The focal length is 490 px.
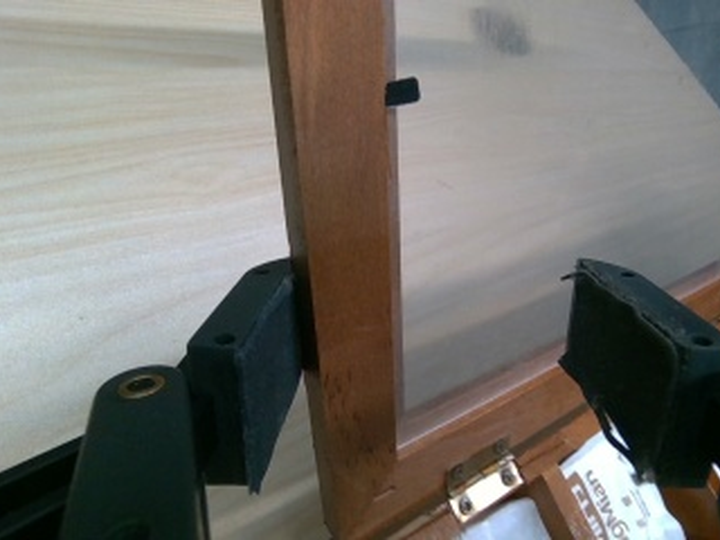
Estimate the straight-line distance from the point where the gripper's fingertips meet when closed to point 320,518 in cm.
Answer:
9.2

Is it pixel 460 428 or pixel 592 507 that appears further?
pixel 592 507

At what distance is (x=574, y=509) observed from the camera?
0.135 meters

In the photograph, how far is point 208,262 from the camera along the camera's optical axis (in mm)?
185

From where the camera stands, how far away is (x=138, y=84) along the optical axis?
211mm

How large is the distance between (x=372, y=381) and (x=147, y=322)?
0.342ft

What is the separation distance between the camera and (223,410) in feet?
0.234

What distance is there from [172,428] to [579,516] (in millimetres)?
125

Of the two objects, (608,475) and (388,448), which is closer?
(388,448)

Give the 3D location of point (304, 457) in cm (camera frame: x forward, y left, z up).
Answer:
(16.6, 1.8, -6.3)

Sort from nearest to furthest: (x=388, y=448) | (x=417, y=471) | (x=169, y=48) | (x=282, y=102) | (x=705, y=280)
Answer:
(x=282, y=102)
(x=388, y=448)
(x=417, y=471)
(x=705, y=280)
(x=169, y=48)

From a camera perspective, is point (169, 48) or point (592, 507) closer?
point (592, 507)

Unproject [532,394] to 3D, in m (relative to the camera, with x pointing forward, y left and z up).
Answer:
(0.147, -0.053, -0.039)

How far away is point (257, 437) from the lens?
0.245 ft

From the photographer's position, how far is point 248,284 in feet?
0.287

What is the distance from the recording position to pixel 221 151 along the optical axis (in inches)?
8.28

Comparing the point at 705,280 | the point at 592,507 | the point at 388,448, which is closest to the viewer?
the point at 388,448

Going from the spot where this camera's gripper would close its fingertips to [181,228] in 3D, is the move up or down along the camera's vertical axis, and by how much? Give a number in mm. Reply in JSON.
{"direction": "up", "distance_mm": 23}

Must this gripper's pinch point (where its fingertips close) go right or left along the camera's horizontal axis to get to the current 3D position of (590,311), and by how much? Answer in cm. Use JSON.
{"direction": "right", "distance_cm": 2.5}

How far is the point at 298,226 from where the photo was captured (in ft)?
0.270

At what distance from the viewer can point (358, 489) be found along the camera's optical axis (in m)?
0.098

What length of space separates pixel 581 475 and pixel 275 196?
0.517ft

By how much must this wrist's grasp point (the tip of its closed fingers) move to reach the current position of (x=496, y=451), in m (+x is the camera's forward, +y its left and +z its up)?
(0.025, -0.021, -0.045)

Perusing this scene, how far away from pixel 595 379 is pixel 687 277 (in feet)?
0.479

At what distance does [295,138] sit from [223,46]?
19.2 cm

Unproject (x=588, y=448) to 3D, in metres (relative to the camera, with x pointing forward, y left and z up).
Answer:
(0.165, -0.080, -0.063)

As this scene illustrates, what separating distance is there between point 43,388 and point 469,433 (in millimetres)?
124
